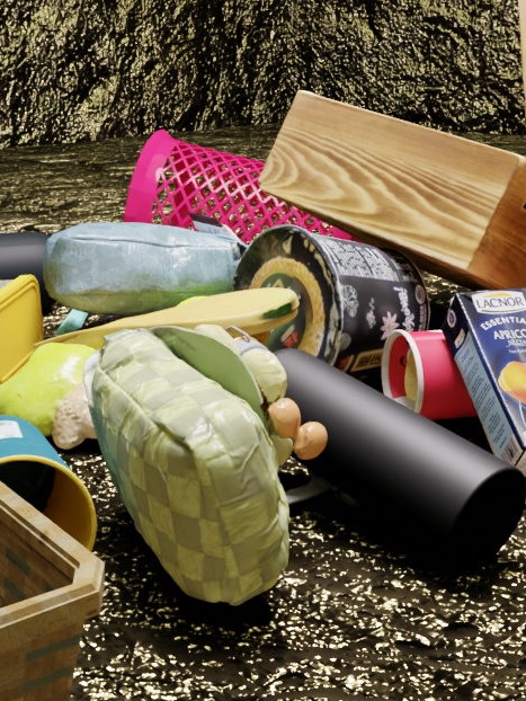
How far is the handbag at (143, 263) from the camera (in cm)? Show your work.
Opposite edges: (43, 268), (237, 268)
Physical size ≈ 17.7 cm
Size in the image = 237 - 43 = 194 px
Focal length ≈ 1030 px
Distance from the camera = focal length · physical size / size in the image = 1030 · 17.7 / 194 = 94.0 cm
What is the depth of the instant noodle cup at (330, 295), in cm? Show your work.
Opposite edges: (236, 267), (426, 328)
Physical size ≈ 15.8 cm
Size in the image = √((426 - 236)² + (328 - 267)²) = 200 px
Distance from the camera = focal length · physical size / size in the image = 1030 · 15.8 / 200 = 81.4 cm
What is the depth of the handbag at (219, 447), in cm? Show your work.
Opposite edges: (207, 326), (209, 603)
Physical size ≈ 15.2 cm
Size in the image = √((209 - 207)² + (603 - 326)²) = 277 px
Distance from the camera = focal length · physical size / size in the image = 1030 · 15.2 / 277 = 56.5 cm
